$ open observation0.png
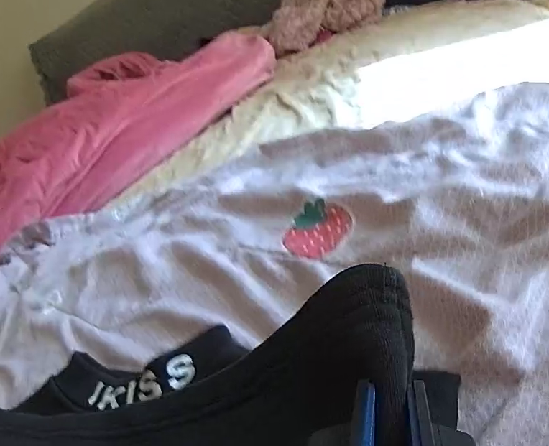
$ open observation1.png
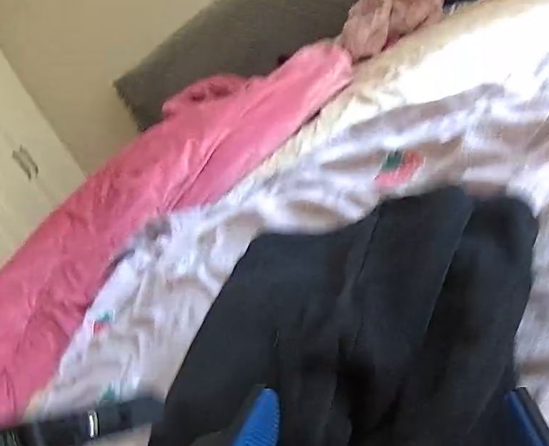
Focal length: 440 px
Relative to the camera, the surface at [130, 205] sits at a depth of 37.6 inches.
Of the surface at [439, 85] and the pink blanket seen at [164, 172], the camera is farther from the pink blanket seen at [164, 172].
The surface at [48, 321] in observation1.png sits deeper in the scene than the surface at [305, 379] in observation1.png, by 27.5 inches.
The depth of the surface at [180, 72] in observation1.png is 86.5 inches.
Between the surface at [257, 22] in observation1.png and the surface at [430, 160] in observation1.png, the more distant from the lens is the surface at [257, 22] in observation1.png.
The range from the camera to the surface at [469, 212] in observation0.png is 10.0 inches.
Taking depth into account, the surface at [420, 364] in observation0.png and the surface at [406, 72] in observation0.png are 23.1 inches apart.
